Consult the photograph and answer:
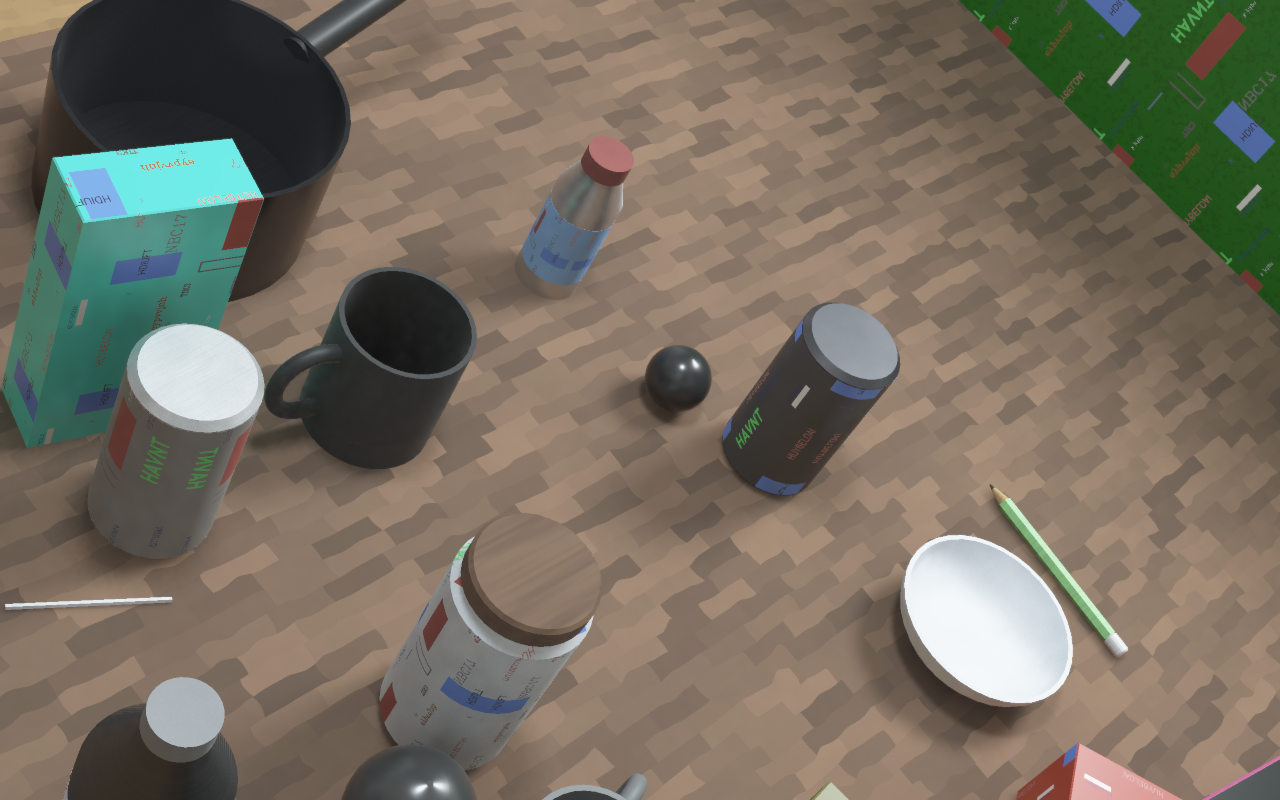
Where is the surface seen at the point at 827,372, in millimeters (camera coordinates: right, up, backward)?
(110, 16, -1041)

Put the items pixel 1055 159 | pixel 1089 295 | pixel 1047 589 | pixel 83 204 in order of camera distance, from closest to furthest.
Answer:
1. pixel 83 204
2. pixel 1047 589
3. pixel 1089 295
4. pixel 1055 159

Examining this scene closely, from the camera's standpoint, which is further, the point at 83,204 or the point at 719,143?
the point at 719,143

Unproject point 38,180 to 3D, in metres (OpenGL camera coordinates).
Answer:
(-0.347, 0.127, -1.021)

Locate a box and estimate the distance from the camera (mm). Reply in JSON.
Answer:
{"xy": [121, 273], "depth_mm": 852}

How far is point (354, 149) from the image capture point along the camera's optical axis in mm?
1168

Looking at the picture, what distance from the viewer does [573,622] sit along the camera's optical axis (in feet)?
2.710

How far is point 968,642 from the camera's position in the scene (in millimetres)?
1113

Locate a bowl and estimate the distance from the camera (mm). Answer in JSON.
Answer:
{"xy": [985, 622], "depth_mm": 1129}

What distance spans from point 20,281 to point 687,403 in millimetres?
403

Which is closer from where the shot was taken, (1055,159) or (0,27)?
(1055,159)

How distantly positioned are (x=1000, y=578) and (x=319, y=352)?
1.533 ft

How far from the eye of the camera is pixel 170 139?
110.3cm

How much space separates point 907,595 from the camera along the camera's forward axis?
107.6 centimetres

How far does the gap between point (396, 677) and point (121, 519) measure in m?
0.161

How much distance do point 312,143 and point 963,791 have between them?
55.6 cm

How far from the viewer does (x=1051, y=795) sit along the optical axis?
3.317 feet

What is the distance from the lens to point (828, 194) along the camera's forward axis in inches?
52.82

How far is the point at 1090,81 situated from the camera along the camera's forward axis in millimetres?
1529
